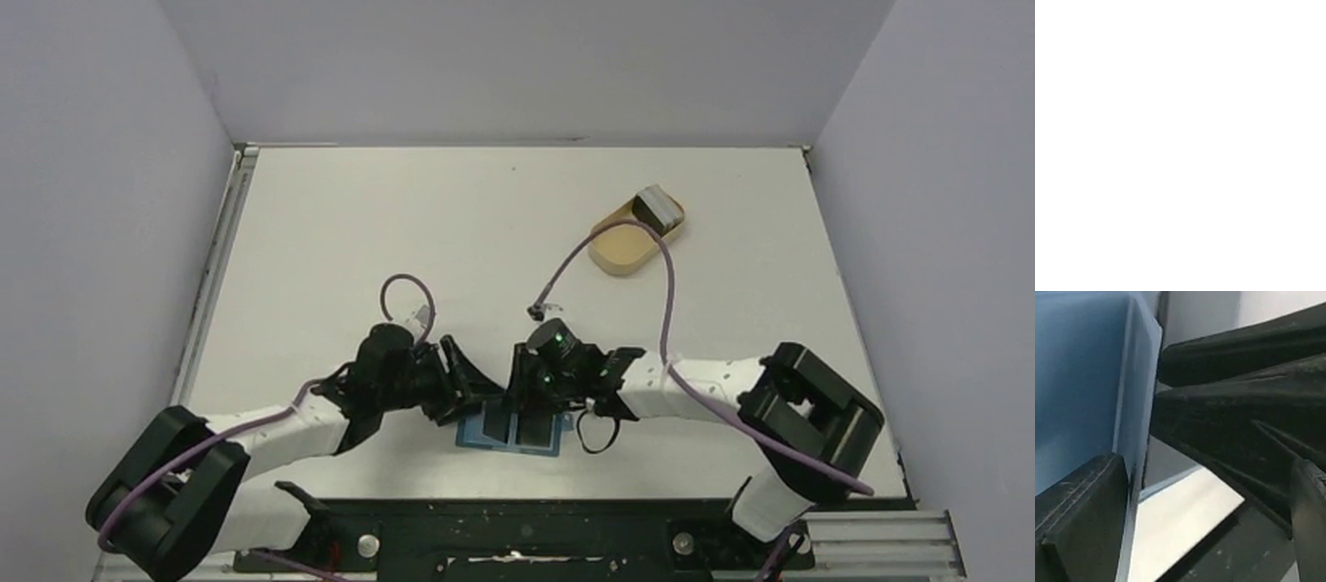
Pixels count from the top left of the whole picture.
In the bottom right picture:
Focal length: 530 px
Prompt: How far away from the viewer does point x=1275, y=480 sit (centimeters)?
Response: 17.1 cm.

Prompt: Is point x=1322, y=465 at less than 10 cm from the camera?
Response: Nope.

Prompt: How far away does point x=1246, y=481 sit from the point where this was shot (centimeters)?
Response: 17.2 cm.

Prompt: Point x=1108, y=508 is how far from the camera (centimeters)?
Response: 13.0 cm.

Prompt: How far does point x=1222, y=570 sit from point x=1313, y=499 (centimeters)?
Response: 27.0 cm.

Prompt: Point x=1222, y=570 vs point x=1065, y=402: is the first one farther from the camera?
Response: Yep.

